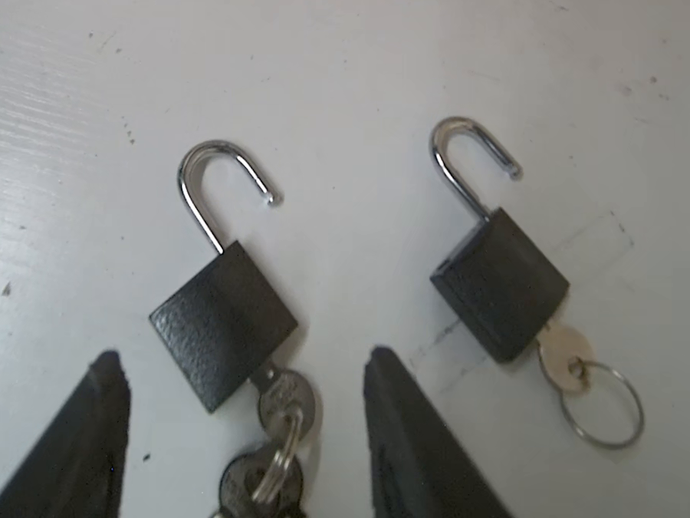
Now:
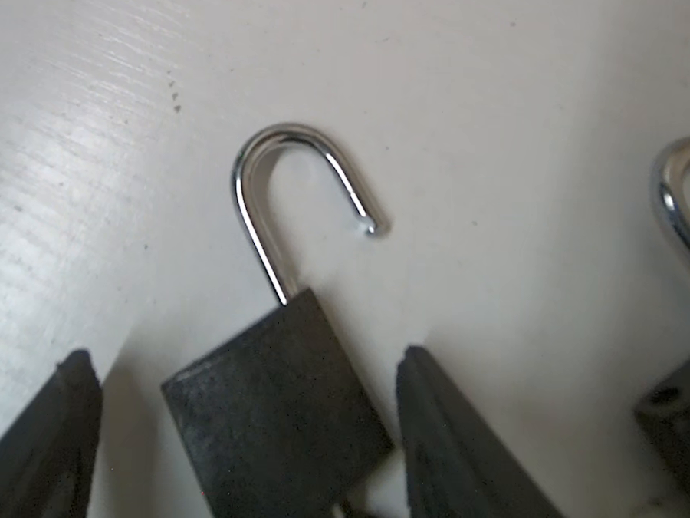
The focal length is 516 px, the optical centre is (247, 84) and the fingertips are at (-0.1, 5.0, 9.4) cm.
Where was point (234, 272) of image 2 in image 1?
[186, 241]
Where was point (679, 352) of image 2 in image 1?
[451, 242]
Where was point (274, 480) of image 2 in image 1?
[227, 355]
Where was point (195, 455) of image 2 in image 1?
[176, 352]
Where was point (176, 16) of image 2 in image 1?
[123, 77]
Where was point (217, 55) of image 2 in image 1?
[156, 101]
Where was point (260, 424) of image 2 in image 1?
[216, 324]
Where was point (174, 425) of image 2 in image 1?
[159, 338]
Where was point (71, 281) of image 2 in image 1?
[70, 270]
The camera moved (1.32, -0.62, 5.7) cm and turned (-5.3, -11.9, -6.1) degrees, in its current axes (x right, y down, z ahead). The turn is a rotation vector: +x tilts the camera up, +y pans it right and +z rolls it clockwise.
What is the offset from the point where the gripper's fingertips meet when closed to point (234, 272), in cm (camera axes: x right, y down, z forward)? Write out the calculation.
In image 1: (186, 241)
Lens distortion: small
Corrected for the turn = (186, 241) rotated by (5.3, 11.9, 6.1) degrees = (280, 188)
Shift in y = 188 - 272 = -84 px
Pixels from centre = 188 - 84 = 104 px
Depth = (focal length · move down - pixels from centre · move ahead) / shift = (516 · (-0.62) - 104 · 5.7) / (-84) = (-319.92 - 592.8) / (-84) = -912.72 / (-84) = 10.9 cm
Right of the camera ≈ -0.3 cm
Down from the camera ≈ 3.7 cm
From the fingertips = (right, down, depth) - fingertips = (-0.3, 3.7, 10.9) - (-0.1, 5.0, 9.4) = (-0.2, -1.3, 1.5) cm
Between the fingers? no
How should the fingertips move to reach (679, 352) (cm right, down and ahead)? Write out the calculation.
In image 1: (451, 242)
Lens distortion: small
Corrected for the turn = (451, 242) rotated by (5.3, 11.9, 6.1) degrees = (562, 233)
Shift in y = 233 - 352 = -119 px
Pixels from centre = 233 - 84 = 149 px
Depth = (focal length · move down - pixels from centre · move ahead) / shift = (516 · (-0.62) - 149 · 5.7) / (-119) = (-319.92 - 849.3) / (-119) = -1169.22 / (-119) = 9.8 cm
Right of the camera ≈ 8.2 cm
Down from the camera ≈ 4.8 cm
From the fingertips = (right, down, depth) - fingertips = (8.2, 4.8, 9.8) - (-0.1, 5.0, 9.4) = (8.3, -0.2, 0.4) cm
Between the fingers? no
